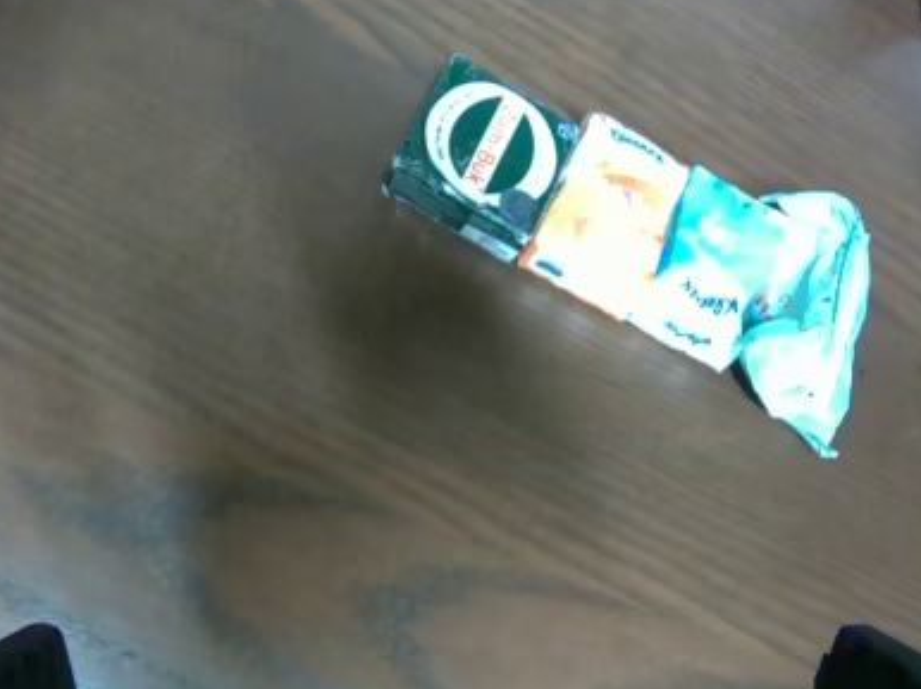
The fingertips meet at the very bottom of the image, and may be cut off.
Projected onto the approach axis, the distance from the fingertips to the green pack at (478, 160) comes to 24.5 centimetres.
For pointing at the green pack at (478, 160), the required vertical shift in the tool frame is up.
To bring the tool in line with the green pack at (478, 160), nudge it right.
